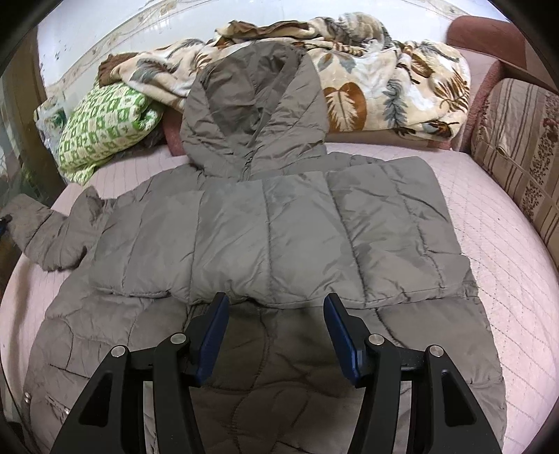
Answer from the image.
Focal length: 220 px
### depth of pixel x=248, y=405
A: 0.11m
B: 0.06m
A

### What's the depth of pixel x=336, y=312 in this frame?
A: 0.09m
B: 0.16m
A

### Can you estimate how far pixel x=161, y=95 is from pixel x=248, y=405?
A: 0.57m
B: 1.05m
A

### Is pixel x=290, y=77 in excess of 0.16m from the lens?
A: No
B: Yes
B

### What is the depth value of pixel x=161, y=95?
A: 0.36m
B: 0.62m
A

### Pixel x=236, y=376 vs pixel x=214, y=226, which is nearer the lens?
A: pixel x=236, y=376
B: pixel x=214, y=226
A

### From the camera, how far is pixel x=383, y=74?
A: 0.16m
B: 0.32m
B

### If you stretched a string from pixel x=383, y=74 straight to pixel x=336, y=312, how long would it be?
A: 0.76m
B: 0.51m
B

